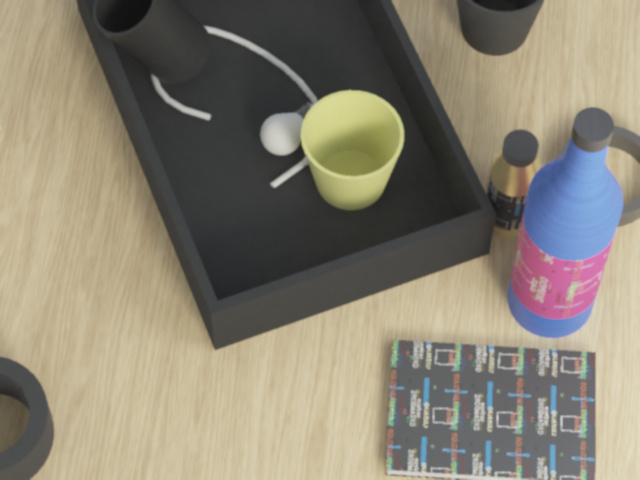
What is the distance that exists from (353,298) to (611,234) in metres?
0.260

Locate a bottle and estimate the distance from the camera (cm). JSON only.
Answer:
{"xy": [512, 180], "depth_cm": 168.3}

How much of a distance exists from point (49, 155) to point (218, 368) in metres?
0.265

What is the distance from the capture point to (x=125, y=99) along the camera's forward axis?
1.747 metres

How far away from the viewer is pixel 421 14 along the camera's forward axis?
187.9 cm

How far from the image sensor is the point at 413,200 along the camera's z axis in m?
1.784

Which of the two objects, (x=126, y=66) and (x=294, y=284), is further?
(x=126, y=66)

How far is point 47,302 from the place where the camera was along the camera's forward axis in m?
1.739

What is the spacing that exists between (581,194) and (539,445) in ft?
0.813

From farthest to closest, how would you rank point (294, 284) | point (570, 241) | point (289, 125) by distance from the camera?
point (289, 125)
point (294, 284)
point (570, 241)

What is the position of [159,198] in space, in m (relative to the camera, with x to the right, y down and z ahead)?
(-0.141, -0.036, 1.739)

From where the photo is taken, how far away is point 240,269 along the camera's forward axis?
1.751m

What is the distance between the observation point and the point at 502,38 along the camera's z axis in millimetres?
1821

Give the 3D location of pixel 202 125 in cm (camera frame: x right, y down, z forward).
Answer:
(-10.8, -10.5, 181.9)

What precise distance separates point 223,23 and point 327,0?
0.334ft

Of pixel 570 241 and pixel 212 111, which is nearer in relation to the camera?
pixel 570 241

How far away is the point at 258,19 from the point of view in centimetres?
187.2

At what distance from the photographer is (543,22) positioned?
1876 mm
